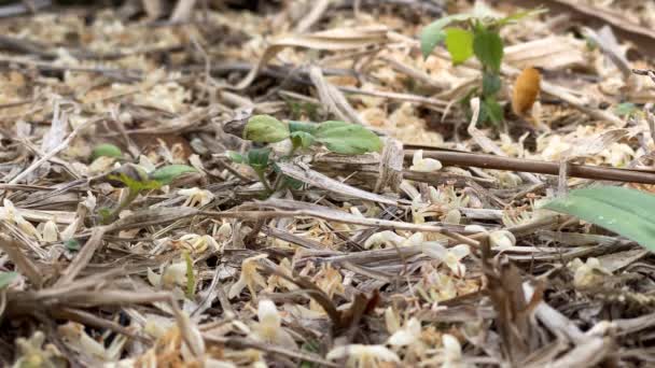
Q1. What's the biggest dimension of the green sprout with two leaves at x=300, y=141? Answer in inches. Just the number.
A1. 2.3

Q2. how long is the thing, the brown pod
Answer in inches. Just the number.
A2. 1.0

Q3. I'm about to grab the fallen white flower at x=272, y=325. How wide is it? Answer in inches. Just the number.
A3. 0.4

